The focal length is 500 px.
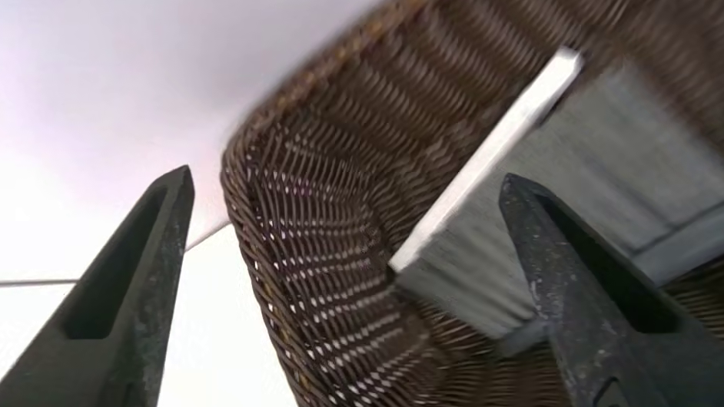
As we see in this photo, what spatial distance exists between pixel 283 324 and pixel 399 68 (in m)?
0.140

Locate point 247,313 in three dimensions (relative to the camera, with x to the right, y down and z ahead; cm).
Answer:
(-9.5, 9.0, 39.7)

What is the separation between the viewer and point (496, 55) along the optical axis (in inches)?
10.38

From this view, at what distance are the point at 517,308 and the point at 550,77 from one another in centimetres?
12.7

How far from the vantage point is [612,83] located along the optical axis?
7.47 inches

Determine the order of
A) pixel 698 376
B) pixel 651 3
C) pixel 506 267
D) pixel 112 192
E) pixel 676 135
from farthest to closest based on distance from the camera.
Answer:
pixel 112 192
pixel 651 3
pixel 506 267
pixel 676 135
pixel 698 376

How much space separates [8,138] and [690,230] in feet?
0.939

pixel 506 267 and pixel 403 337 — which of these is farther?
pixel 403 337

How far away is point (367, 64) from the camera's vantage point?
242mm

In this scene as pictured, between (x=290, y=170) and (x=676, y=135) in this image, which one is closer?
(x=676, y=135)

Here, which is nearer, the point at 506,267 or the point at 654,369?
the point at 654,369

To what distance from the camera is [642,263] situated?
7.56 inches

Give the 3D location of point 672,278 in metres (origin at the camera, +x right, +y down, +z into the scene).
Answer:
(0.111, 0.027, 0.190)

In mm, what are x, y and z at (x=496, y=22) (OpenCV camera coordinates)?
(63, -86, 244)

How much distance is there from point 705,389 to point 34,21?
21.6cm

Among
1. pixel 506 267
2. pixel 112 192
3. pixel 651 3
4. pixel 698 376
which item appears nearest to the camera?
pixel 698 376

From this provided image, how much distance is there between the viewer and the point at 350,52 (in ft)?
0.763

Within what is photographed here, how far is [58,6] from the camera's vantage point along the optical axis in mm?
170

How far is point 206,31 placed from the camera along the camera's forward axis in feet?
0.692

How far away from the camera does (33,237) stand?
31.2 cm

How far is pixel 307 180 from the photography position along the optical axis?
0.964ft

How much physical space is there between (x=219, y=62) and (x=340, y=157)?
0.097 m

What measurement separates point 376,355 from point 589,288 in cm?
19.2
